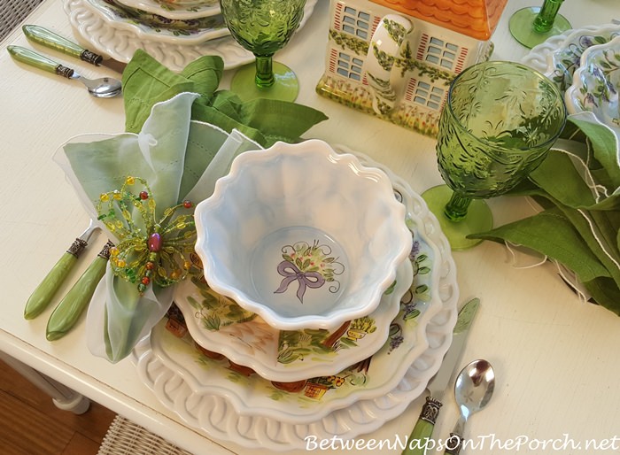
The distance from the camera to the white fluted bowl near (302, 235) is 84.7 centimeters.
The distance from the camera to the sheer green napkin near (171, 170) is 80.1 centimeters.
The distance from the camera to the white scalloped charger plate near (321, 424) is 76.7 centimeters.
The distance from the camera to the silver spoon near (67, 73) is 97.9 centimeters.
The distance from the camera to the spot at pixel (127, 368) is 81.1 centimeters.
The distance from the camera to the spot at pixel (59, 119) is 95.8 centimeters.
